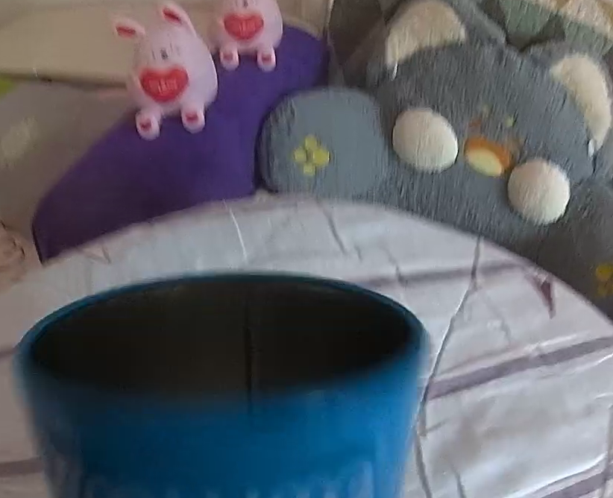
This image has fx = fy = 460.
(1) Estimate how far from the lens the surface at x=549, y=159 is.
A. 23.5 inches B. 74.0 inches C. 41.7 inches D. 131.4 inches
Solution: A.
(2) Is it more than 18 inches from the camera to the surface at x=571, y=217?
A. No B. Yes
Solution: B.
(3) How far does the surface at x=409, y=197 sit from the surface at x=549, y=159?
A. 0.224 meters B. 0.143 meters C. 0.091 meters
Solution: A.
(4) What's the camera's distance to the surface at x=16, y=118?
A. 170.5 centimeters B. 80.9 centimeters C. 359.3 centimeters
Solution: B.
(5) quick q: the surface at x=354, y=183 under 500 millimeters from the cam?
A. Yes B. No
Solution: B.
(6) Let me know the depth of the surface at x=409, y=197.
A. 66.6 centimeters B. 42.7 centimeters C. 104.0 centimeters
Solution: A.
